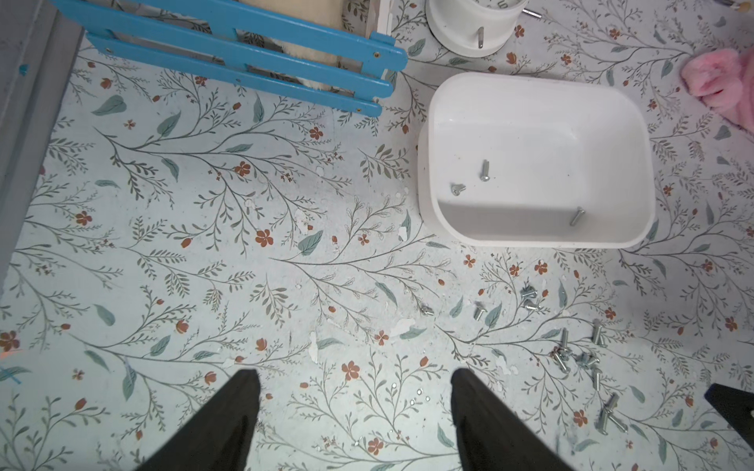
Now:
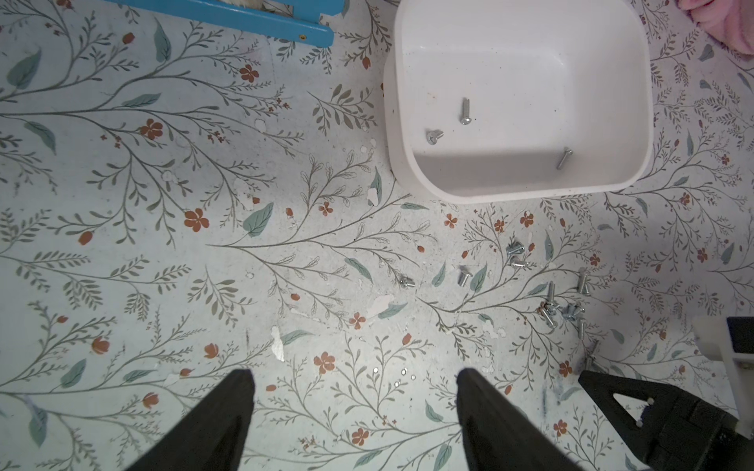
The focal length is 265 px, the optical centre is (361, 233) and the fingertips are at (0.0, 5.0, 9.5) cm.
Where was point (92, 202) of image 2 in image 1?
[195, 217]
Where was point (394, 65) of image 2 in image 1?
[427, 132]
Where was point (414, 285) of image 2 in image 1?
[434, 314]
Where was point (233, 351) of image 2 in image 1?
[277, 348]
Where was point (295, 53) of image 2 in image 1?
[351, 120]
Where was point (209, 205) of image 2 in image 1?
[275, 228]
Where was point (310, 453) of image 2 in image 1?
[330, 452]
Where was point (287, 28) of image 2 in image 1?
[347, 103]
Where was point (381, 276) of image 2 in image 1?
[404, 301]
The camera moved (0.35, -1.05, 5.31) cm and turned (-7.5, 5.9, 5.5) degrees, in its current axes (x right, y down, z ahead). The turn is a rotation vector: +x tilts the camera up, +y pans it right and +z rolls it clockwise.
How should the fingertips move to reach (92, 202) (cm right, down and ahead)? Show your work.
Same point in image 1: (195, 217)
Lens distortion: small
Without the rotation = (195, 217) rotated by (7.5, -5.9, -5.5) degrees = (149, 198)
Shift in x = 149 − 92 = 57 px
Pixels from centre = 149 − 361 = -212 px
Depth = (focal length × move right − pixels from centre × move ahead) ÷ shift = (265 × 0.35 − (-212) × 5.31) ÷ 57 = (92.75 − (-1125.72)) ÷ 57 = 1218.47 ÷ 57 = 21.4 cm
Right of the camera = (x − centre x) × depth ÷ focal length = (92 − 361) × 21.4 ÷ 265 = -21.7 cm
Down from the camera = (y − centre y) × depth ÷ focal length = (202 − 233) × 21.4 ÷ 265 = -2.5 cm
From the fingertips = (right, down, depth) − fingertips = (-21.7, -2.5, 21.4) − (0.0, 5.0, 9.5) = (-21.7, -7.5, 11.9) cm
Between the fingers? no
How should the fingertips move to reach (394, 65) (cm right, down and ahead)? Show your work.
Same point in image 1: (427, 132)
Lens distortion: small, but non-square pixels can throw off triangulation
Estimated depth ≈ 19.3 cm
Right of the camera ≈ 2.5 cm
Down from the camera ≈ -11.5 cm
From the fingertips = (right, down, depth) − fingertips = (2.5, -11.5, 19.3) − (0.0, 5.0, 9.5) = (2.5, -16.5, 9.8) cm
Between the fingers? no
